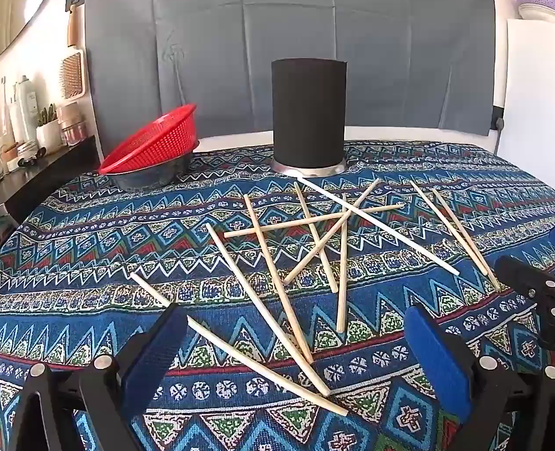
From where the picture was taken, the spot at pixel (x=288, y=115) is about 13.4 inches away.
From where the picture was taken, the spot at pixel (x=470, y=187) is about 12.9 inches away.
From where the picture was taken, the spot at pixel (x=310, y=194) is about 12.6 inches away.
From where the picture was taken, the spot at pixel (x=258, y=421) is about 4.3 inches away.
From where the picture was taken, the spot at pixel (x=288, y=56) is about 20.2 inches away.
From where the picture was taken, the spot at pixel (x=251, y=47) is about 19.3 inches away.
